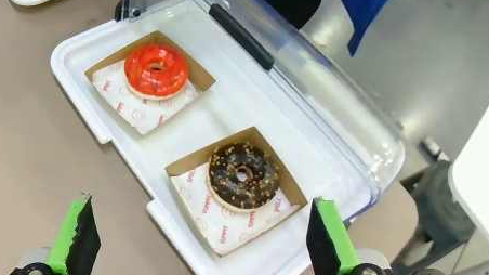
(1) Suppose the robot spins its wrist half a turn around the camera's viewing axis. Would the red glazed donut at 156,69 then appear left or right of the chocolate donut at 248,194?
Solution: Right
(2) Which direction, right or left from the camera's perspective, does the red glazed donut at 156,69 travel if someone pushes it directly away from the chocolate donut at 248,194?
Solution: Left
